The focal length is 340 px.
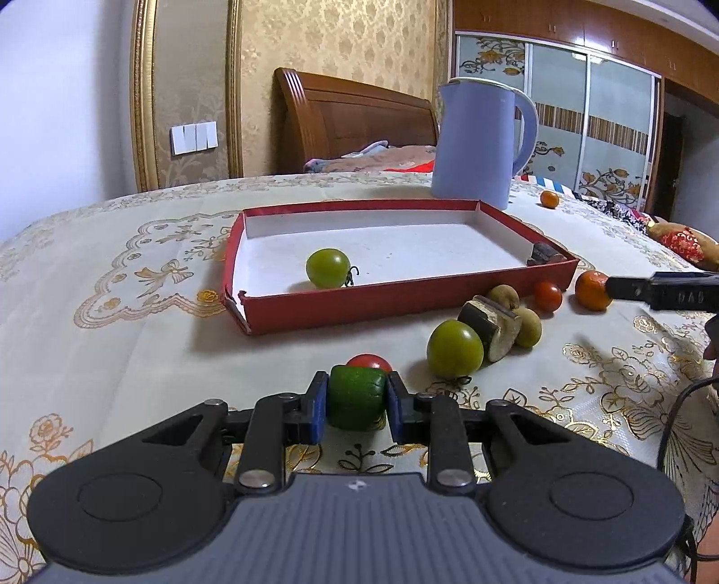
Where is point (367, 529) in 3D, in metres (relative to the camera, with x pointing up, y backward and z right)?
(-0.039, -0.047, 0.002)

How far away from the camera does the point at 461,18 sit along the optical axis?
2.606 m

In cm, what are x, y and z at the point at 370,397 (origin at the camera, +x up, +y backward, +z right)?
(-3.9, -13.1, 0.6)

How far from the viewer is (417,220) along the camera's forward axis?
419 mm

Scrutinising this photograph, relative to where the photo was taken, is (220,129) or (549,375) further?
(220,129)

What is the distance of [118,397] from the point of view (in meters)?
0.159

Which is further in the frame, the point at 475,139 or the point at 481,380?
the point at 475,139

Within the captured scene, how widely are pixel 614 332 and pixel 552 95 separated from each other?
367.8cm

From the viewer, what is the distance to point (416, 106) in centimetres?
216.9

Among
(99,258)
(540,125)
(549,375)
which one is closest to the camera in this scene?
(549,375)

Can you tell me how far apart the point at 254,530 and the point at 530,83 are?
3.955 meters

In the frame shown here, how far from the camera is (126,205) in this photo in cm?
53.4

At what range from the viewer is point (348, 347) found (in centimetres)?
21.5

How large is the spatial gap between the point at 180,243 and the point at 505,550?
0.414 m

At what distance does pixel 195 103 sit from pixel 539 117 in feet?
11.112

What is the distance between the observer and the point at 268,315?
0.209m

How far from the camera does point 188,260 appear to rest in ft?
1.053

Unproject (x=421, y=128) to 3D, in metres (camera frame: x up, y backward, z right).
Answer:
(1.276, -2.265, 0.487)

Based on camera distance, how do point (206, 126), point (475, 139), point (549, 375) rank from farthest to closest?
point (206, 126), point (475, 139), point (549, 375)

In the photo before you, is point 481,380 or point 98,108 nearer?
point 481,380

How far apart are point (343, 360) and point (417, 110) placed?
8.187ft

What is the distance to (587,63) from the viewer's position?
220.5 centimetres

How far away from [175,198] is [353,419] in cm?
58.5
